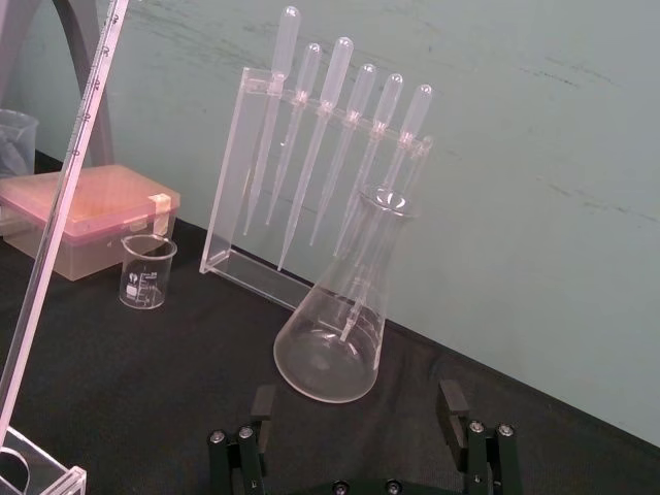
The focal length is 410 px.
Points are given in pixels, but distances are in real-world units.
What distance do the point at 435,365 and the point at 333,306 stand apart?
14.4 cm

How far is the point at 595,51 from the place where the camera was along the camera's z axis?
501mm

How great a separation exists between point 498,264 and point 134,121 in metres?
0.698

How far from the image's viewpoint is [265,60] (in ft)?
2.108

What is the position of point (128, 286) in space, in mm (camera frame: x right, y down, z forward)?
(-160, 25, 315)

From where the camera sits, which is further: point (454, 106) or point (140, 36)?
point (140, 36)

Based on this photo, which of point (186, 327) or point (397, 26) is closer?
point (186, 327)

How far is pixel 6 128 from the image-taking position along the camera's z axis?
0.374 m

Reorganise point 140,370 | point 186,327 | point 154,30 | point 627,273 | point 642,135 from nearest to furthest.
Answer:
point 140,370 → point 186,327 → point 642,135 → point 627,273 → point 154,30

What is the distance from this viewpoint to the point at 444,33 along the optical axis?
54.8cm

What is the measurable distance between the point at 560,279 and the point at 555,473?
358mm

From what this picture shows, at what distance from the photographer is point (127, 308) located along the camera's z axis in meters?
0.319

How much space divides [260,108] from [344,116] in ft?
0.243

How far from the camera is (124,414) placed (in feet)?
0.794

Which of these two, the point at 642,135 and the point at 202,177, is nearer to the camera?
the point at 642,135

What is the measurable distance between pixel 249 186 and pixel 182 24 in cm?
45.2

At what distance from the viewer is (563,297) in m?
0.609

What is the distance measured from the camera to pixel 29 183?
0.326 metres

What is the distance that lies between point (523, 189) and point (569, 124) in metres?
0.100

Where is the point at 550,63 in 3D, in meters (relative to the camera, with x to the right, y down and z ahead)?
(0.279, -0.247, 0.520)

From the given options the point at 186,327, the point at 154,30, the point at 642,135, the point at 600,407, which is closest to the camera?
the point at 186,327

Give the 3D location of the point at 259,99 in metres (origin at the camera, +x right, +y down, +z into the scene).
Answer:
(-0.062, -0.128, 0.336)

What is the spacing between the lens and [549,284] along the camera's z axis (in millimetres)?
610
